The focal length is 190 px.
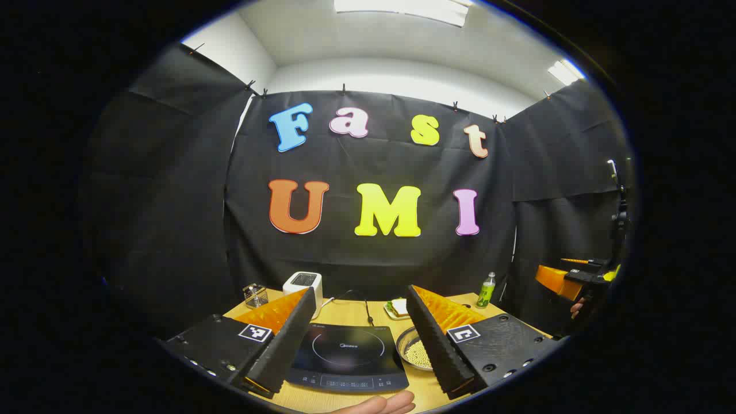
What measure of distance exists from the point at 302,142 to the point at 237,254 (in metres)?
0.79

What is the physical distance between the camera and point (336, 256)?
0.86m

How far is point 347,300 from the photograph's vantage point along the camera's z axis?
78.6cm

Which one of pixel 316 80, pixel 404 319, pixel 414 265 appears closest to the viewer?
pixel 404 319

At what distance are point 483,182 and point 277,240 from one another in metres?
1.18

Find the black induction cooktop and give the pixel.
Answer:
(345, 357)

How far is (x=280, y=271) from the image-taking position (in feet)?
2.69

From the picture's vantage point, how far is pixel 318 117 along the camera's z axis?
944mm

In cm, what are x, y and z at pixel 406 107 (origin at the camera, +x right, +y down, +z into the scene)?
(25.3, -72.3, 96.4)

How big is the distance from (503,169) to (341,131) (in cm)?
103.9

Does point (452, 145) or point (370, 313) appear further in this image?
point (452, 145)

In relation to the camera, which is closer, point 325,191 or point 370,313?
point 370,313

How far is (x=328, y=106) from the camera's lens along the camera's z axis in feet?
3.12

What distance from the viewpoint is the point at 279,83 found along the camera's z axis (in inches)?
44.70

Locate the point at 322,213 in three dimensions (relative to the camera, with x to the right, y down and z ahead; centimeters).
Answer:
(-21.3, 2.1, 88.4)

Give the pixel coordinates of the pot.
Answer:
[417, 351]

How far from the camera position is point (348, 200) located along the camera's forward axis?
898 mm

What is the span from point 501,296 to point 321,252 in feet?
3.83

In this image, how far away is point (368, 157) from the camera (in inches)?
36.70
